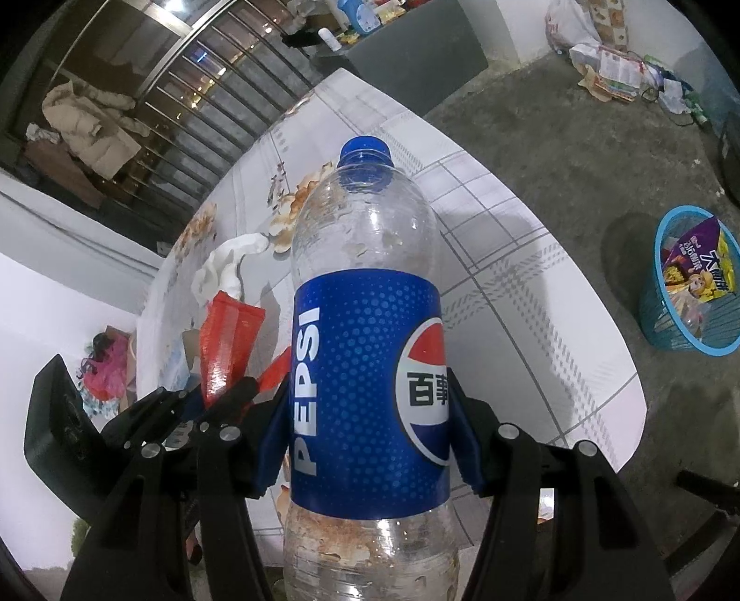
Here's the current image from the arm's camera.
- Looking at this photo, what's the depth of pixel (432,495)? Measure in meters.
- Pixel (432,495) is at a depth of 0.075 m.
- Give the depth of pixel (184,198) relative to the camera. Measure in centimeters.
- The distance between the lens and pixel (184,198) is 209.4 cm.
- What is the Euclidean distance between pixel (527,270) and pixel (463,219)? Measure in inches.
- A straight line from pixel (527,270) to pixel (463,219) would be 2.2 in long.
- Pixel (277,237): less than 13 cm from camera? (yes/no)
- no
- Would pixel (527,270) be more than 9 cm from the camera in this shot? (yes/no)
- yes
